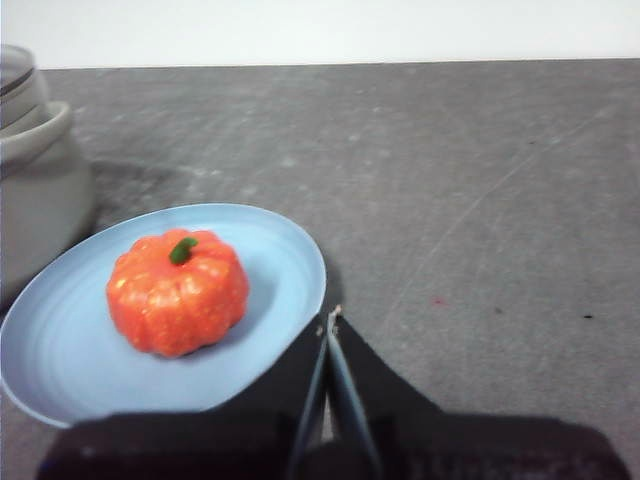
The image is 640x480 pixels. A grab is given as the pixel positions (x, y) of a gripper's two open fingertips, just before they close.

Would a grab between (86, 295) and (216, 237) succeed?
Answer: No

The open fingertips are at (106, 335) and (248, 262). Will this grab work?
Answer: Yes

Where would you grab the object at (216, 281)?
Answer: [[100, 320], [249, 264]]

